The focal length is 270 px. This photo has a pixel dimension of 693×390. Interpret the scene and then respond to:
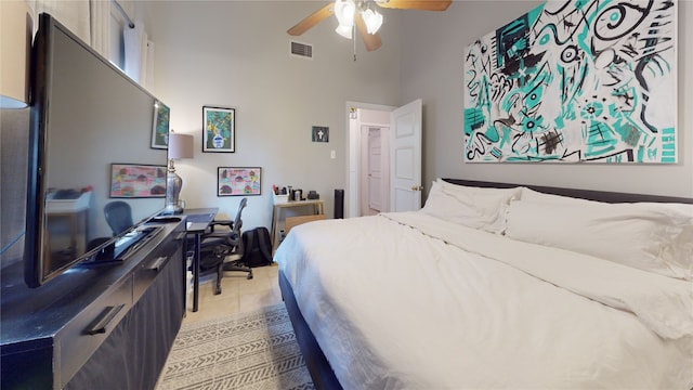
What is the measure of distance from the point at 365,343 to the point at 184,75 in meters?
3.48

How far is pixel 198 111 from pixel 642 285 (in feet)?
12.6

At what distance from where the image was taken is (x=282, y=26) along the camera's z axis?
137 inches

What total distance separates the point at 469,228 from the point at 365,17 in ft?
5.86

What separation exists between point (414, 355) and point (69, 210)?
1.10m

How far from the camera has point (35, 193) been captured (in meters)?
0.66

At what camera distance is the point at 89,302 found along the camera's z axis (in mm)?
732

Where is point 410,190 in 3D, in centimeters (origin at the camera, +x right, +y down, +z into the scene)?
(87, -7, 360)

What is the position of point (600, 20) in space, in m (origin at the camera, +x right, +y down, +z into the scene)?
(1.71, -1.18, 1.80)

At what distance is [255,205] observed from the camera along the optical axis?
136 inches

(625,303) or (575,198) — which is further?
(575,198)

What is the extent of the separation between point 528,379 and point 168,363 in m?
1.86

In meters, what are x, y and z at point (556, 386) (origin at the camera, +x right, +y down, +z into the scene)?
(0.49, 0.45, 0.63)

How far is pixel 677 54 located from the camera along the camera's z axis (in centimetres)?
151

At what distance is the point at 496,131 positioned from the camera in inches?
101

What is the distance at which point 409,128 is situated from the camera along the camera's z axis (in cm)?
358

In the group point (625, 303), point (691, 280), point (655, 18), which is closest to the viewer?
point (625, 303)

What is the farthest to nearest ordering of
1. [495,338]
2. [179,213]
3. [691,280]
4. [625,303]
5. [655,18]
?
[179,213]
[655,18]
[691,280]
[625,303]
[495,338]

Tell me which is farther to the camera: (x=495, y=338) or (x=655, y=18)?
(x=655, y=18)

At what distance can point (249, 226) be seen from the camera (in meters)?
3.44

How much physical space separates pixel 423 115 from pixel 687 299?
2963 millimetres

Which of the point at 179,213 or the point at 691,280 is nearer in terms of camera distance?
the point at 691,280

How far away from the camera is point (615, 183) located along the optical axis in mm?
1809
